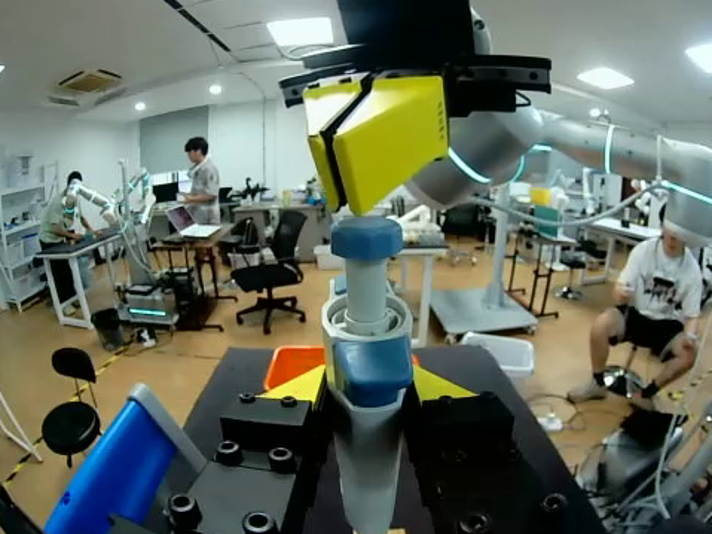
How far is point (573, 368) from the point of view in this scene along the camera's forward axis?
1722 mm

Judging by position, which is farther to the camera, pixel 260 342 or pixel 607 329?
pixel 260 342

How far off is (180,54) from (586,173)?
586.6 cm

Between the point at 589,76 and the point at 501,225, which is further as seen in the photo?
the point at 589,76

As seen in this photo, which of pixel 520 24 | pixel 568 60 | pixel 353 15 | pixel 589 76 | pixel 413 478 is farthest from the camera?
pixel 589 76

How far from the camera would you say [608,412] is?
1.240 m

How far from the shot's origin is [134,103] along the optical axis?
351.1cm

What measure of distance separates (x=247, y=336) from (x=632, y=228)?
378.2 cm

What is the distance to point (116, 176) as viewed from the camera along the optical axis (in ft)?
14.434

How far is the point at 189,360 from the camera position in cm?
193.4

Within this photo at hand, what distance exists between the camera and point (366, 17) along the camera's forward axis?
0.400 ft

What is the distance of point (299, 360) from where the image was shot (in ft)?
2.130

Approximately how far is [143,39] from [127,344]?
2724mm

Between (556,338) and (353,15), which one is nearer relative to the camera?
(353,15)

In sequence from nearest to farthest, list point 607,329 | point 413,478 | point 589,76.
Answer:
point 413,478 → point 607,329 → point 589,76

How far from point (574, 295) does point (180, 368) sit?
3.734 m

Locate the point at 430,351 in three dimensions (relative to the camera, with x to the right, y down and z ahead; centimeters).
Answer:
(19.1, 22.1, 78.3)

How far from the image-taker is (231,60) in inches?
115.94

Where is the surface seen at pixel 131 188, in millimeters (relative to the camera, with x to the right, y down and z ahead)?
(-2328, -775, 2586)

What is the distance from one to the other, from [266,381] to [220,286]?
2963mm

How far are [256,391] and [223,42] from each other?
332.1 cm

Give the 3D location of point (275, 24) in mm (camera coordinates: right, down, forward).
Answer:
(-740, -2147, 2139)

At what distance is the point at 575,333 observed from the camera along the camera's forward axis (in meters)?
2.129
